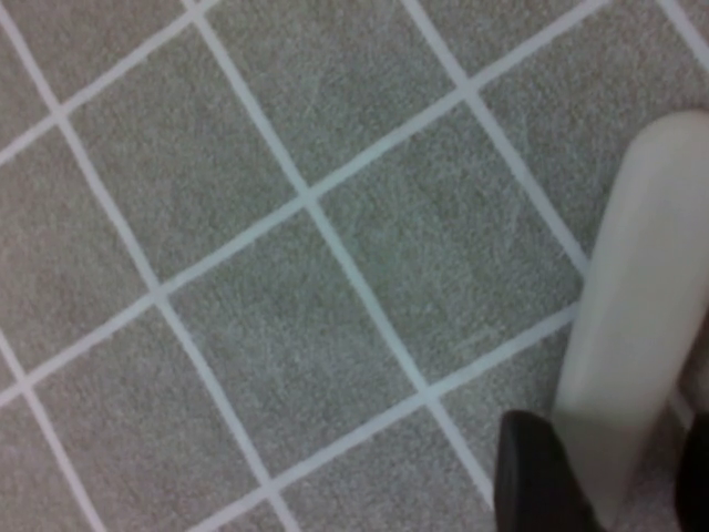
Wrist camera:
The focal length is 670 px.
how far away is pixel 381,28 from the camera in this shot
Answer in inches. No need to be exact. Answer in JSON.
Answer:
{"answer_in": 5}
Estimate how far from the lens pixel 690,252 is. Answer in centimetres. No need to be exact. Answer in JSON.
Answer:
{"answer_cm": 11}
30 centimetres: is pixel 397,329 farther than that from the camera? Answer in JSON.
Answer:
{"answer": false}
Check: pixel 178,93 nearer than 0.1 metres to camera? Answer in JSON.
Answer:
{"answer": false}
